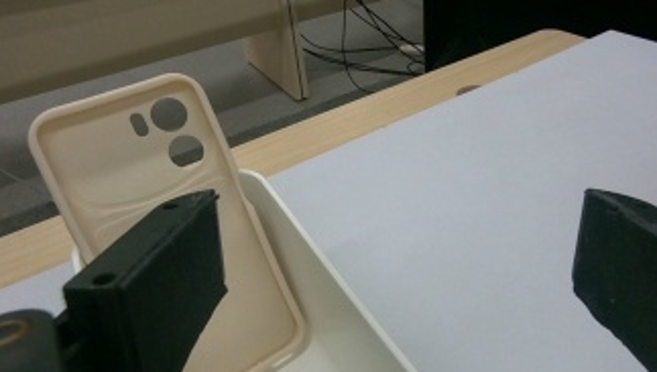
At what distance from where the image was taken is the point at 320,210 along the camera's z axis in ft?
1.189

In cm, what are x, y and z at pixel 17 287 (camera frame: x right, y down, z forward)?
(-22.6, 7.4, 34.0)

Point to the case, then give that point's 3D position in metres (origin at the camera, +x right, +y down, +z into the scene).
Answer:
[135, 181], at (-0.098, -0.002, 0.233)

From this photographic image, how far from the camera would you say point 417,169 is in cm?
39.1

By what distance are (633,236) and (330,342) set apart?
0.201 m

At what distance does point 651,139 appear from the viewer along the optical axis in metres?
0.387

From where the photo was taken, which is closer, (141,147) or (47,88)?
(141,147)

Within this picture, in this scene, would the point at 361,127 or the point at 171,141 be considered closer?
the point at 171,141

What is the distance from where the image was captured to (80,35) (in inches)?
56.62

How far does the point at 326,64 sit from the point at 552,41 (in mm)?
1637

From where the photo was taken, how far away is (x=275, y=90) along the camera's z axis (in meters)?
2.059

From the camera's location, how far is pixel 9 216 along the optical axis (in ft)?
5.192

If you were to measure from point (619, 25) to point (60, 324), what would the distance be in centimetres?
136.0

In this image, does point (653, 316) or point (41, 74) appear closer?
point (653, 316)

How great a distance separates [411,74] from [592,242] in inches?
78.23

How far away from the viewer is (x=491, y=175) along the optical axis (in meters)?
0.374

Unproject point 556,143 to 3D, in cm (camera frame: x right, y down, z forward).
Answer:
(21.5, -4.0, 39.9)

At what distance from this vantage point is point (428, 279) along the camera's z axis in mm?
296
